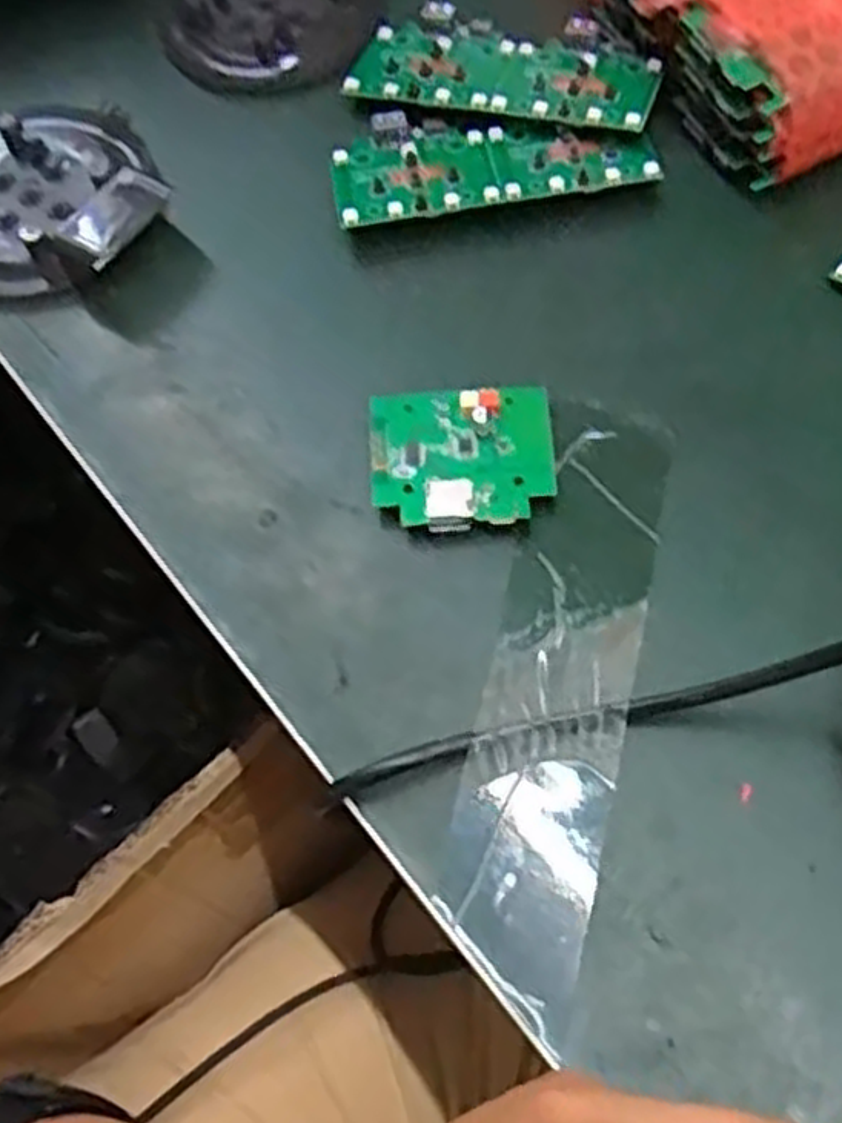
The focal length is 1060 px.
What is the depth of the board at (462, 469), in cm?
35.1
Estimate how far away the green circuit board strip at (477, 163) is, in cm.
39.4
